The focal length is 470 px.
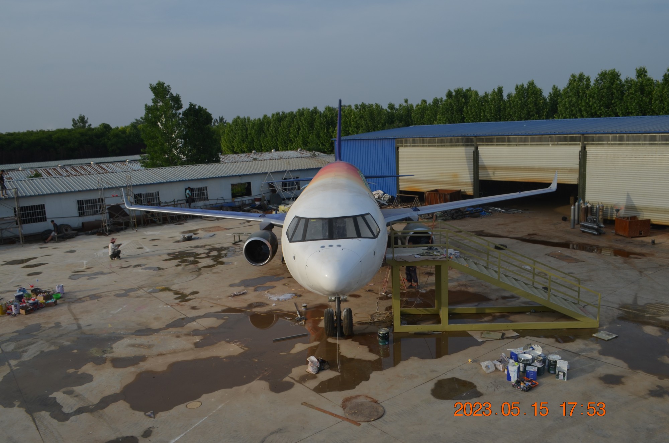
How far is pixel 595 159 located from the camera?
104 feet

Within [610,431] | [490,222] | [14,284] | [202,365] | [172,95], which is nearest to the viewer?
[610,431]

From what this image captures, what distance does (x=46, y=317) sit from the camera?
17.9 meters

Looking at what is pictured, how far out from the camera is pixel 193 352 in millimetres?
14367

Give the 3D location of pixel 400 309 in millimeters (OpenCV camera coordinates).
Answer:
(2309, 3081, 16391)

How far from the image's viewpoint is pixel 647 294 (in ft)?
58.3

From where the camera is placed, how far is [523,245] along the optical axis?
26062mm

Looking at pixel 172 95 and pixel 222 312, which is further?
pixel 172 95

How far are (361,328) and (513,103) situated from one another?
60943mm

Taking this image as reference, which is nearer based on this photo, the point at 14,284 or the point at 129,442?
the point at 129,442

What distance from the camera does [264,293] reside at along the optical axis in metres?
19.8

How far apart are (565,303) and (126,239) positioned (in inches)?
1091

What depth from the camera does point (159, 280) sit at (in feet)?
72.9

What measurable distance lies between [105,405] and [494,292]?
14218 millimetres

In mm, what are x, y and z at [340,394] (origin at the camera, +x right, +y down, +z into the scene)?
(145, 4286, 11633)

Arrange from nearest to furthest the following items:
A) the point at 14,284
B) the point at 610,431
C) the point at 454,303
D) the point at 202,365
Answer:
the point at 610,431 → the point at 202,365 → the point at 454,303 → the point at 14,284

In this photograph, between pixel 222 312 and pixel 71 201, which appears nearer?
pixel 222 312

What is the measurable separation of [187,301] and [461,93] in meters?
65.9

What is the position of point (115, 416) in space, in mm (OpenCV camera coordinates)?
(-5172, 4611, 11078)

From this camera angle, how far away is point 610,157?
30.9m

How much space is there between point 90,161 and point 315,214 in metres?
71.4

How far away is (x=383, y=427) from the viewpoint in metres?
10.2

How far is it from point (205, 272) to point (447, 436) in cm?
1620
